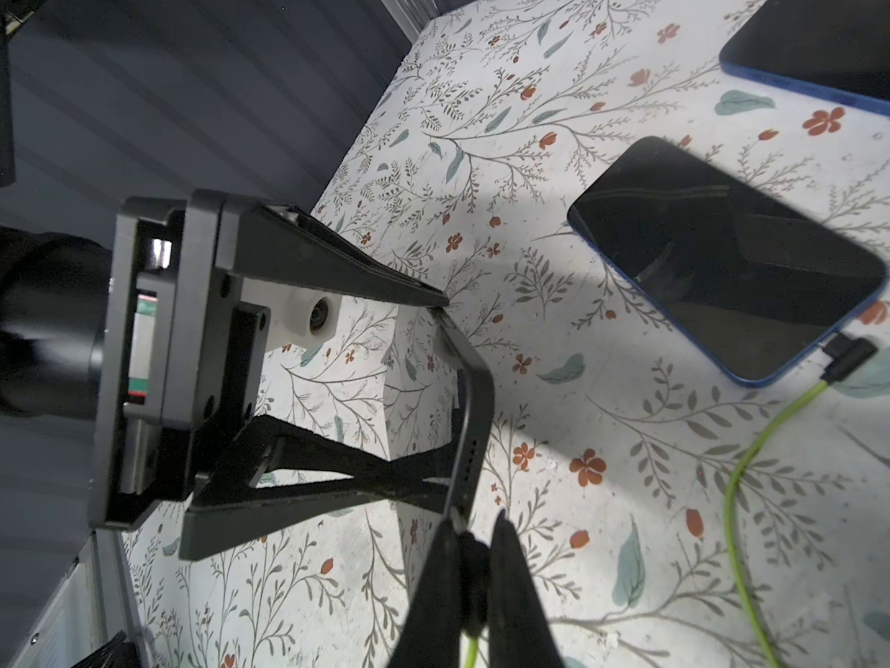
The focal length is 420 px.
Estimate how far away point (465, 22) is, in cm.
54.4
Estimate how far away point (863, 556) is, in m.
0.138
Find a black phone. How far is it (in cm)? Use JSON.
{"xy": [753, 278], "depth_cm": 19.3}
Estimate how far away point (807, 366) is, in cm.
17.1
